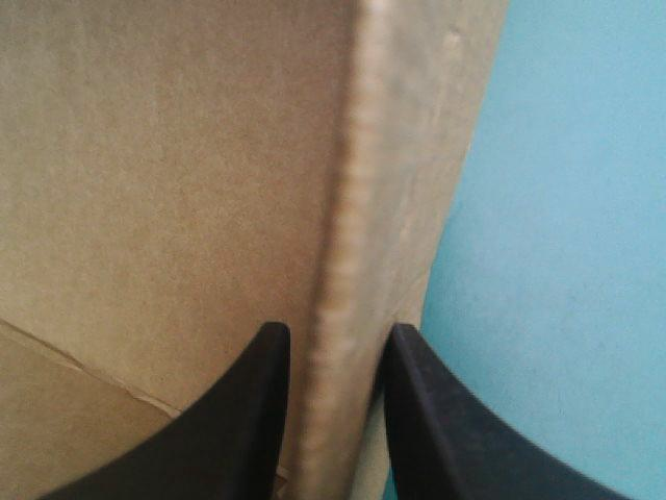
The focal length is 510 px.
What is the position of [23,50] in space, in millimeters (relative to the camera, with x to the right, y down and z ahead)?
(-99, -56, 166)

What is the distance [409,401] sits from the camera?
0.304 feet

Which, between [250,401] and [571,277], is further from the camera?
[571,277]

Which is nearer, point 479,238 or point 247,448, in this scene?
point 247,448

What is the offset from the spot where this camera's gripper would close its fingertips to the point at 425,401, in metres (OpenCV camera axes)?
(0.014, -0.003, -0.037)

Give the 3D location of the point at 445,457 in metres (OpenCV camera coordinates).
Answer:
(0.015, 0.031, 0.069)

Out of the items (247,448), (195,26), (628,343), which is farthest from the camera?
(628,343)

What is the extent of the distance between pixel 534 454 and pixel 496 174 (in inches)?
10.46

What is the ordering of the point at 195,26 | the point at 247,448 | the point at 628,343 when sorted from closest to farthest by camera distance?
the point at 247,448
the point at 195,26
the point at 628,343

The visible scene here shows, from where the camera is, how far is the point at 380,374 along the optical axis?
0.120 metres

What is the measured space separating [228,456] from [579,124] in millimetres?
316

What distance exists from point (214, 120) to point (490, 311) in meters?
0.208

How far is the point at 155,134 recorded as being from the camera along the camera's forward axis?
164 millimetres

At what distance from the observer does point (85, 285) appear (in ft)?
0.596

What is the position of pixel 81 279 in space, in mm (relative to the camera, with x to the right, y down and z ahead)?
(-88, 19, 181)

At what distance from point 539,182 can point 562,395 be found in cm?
12.3

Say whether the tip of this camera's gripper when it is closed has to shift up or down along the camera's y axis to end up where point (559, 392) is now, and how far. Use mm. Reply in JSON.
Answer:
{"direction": "down", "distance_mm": 59}

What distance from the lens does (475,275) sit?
0.305 meters

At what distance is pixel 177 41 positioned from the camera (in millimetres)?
157

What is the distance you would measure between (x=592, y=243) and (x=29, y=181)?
11.18 inches

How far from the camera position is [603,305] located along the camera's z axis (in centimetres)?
29.2

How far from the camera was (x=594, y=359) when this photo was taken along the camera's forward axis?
0.286m

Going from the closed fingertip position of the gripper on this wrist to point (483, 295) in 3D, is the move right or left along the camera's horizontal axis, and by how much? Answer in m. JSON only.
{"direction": "right", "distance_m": 0.087}

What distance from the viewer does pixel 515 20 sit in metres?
0.341

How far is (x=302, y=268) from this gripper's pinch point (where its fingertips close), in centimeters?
4.6

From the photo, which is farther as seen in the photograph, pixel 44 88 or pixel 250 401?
pixel 44 88

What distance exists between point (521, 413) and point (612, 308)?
0.254 ft
